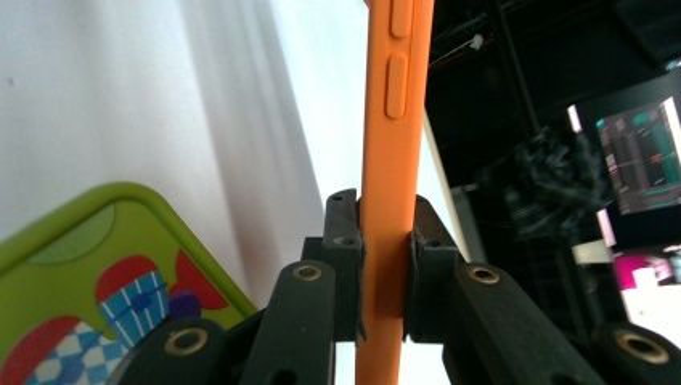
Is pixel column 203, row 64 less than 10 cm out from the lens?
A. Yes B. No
B
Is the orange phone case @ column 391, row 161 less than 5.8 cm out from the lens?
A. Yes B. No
B
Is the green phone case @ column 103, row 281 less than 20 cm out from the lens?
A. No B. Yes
B
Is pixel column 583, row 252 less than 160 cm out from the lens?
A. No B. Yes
B
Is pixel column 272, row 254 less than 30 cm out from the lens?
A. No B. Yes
B
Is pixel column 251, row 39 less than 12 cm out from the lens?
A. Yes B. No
B
